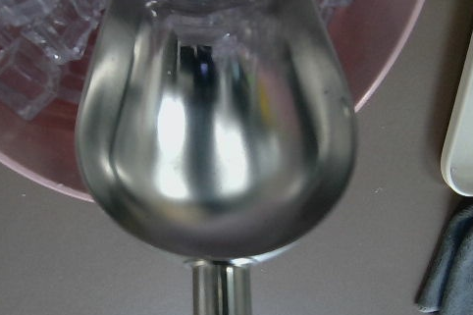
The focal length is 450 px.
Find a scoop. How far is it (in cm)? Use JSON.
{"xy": [216, 144], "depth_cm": 12.4}
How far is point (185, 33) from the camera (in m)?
0.14
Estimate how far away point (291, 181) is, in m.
0.12
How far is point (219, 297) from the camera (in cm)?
11.0
